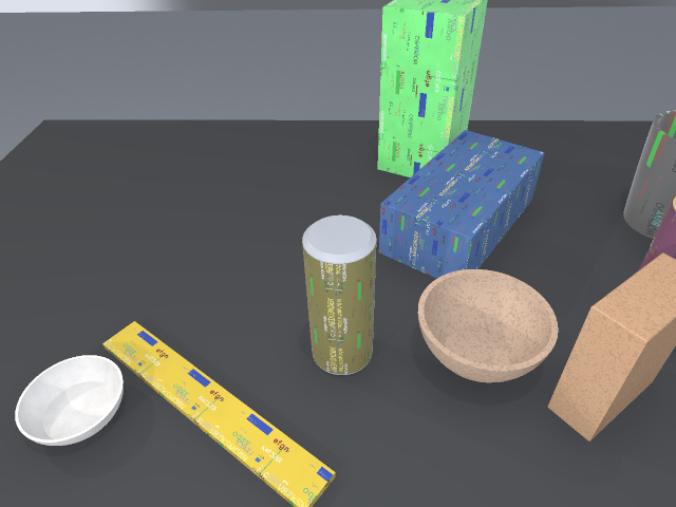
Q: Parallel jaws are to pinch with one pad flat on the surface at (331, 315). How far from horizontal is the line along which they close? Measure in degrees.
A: 0°.
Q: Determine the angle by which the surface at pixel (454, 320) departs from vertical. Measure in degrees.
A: 38°.
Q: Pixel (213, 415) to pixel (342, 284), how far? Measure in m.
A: 0.150m.
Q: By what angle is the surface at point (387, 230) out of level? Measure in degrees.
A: 90°.
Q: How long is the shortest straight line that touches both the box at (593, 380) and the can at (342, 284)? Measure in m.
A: 0.145m.
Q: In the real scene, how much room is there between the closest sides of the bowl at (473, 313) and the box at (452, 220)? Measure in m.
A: 0.024m.
